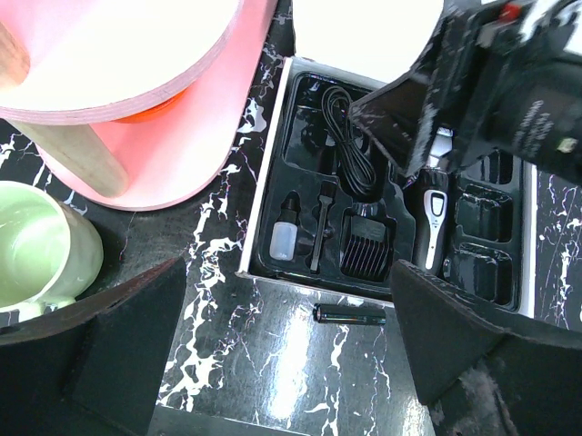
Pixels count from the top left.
Camera-to-clipper near column 435, row 214 range? Use cm. No need to be exact. Answer in JSON.
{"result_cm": 34}
Which is further off, the point at column 2, row 206 or the point at column 255, row 69? Answer in JSON.
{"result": "point at column 255, row 69"}
What's the extra depth of the point at column 115, row 208 beyond the point at column 408, row 298? Use cm. No need to be exact. Answer in JSON.
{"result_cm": 19}
How far does the tray near column 284, row 173 lie from the point of view of this shot? Use cm. No need to be exact. Answer in JSON.
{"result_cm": 31}
